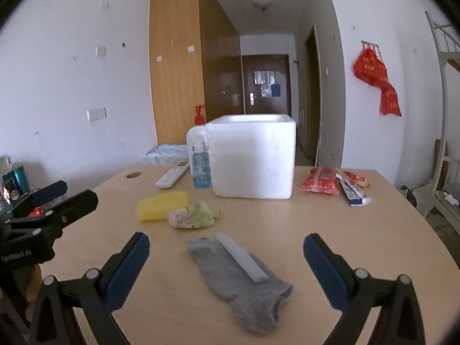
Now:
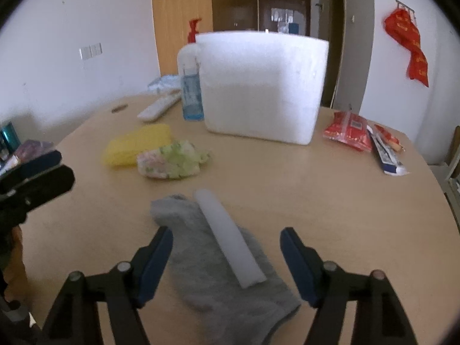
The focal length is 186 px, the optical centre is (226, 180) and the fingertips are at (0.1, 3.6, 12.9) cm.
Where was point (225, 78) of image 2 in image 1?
[227, 156]
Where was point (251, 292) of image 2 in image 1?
[261, 286]
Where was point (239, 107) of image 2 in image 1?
[238, 177]
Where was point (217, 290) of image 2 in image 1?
[239, 287]
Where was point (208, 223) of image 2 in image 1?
[227, 250]
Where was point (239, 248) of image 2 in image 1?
[249, 262]
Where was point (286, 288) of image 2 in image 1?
[282, 282]
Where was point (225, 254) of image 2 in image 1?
[241, 266]
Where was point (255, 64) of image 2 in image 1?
[247, 145]
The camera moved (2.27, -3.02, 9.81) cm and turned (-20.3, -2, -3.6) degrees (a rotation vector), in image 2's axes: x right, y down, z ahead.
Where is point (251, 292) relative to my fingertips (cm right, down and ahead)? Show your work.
In image 1: (261, 286)
Lens distortion: noticeable, but triangulation still works here
Corrected for the turn = (261, 286) rotated by (20.3, 2, 3.6) degrees = (259, 213)
Parallax in y = 213 - 292 = -79 px
Pixels from centre = 213 - 180 = 33 px
Depth = (focal length * move down - pixels from centre * move ahead) / parallax = (186 * (-3.02) - 33 * 9.81) / (-79) = (-561.72 - 323.73) / (-79) = -885.45 / (-79) = 11.2 cm
Right of the camera ≈ 1.8 cm
Down from the camera ≈ 7.8 cm
Offset = (right, down, depth) - fingertips = (1.8, 7.8, 11.2) - (0.1, 3.6, 12.9) = (1.7, 4.2, -1.7) cm
Between the fingers? no
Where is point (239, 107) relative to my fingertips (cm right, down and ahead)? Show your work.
In image 1: (238, 177)
Lens distortion: small
Corrected for the turn = (238, 177) rotated by (20.3, 2, 3.6) degrees = (248, 109)
Parallax in x = 248 - 239 = 9 px, too small to triangulate
Depth ≈ 24.5 cm
Right of the camera ≈ 1.9 cm
Down from the camera ≈ -10.3 cm
Offset = (right, down, depth) - fingertips = (1.9, -10.3, 24.5) - (0.1, 3.6, 12.9) = (1.8, -13.9, 11.6) cm
Between the fingers? no
